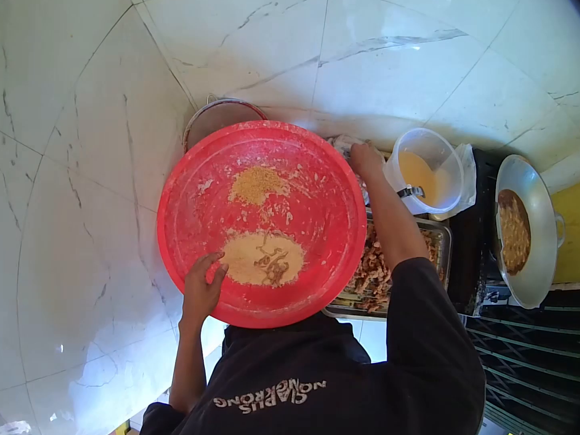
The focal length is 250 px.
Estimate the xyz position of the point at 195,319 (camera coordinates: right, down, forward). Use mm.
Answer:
(-161, 181, 382)

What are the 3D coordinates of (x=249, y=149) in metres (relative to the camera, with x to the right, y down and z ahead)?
(-0.099, -0.172, 0.595)

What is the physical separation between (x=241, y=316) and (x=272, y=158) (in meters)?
0.396

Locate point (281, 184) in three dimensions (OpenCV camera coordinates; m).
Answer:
(-0.024, -0.088, 0.666)

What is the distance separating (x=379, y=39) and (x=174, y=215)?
1.827ft

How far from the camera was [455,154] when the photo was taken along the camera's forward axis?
515 mm

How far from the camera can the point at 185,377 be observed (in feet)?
1.143

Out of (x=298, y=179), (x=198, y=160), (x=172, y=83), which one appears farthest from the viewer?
(x=298, y=179)

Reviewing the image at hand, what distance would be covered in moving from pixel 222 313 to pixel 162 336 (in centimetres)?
23.7

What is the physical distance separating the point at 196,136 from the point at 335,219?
430 millimetres

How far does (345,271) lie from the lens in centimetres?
48.3

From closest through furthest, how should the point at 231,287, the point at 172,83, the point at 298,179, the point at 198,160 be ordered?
the point at 172,83
the point at 198,160
the point at 231,287
the point at 298,179

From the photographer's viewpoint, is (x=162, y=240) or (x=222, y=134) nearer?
(x=162, y=240)

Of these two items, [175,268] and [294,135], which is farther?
[294,135]

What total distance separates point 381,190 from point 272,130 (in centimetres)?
27.0

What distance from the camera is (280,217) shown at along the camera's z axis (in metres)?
0.648

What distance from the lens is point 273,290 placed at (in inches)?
23.31

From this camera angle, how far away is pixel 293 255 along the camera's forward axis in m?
0.628

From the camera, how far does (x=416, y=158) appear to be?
611mm

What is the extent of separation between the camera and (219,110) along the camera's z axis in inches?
23.07

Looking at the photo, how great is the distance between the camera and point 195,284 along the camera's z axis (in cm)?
39.6

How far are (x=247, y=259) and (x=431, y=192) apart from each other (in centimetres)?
52.1
